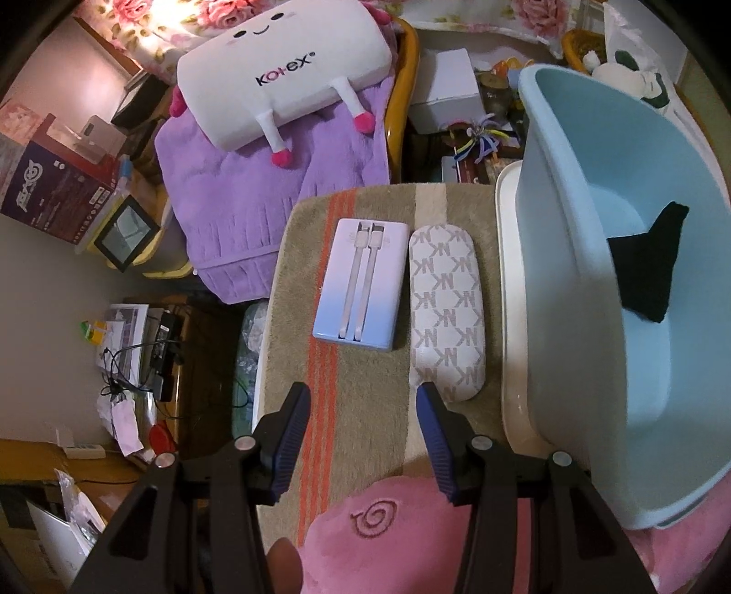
Depth of point 448,487 from the viewer? Measure in inches. A rough figure will do. Spell it out. Three inches.
Need the camera-distance difference: point 189,148 minus point 338,331. Measure in inches. A rough figure will do. Spell it out. Nine inches.
Tell me which of point 184,167 and point 537,148 is more distant from the lens. Point 184,167.
